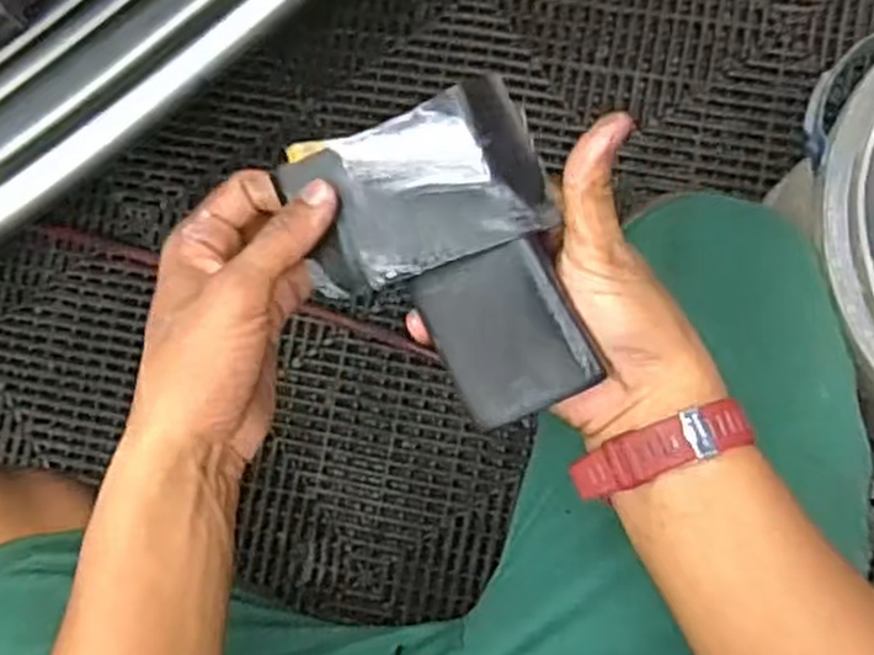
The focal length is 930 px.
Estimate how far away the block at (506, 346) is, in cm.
41.9
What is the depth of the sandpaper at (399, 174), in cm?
41.4
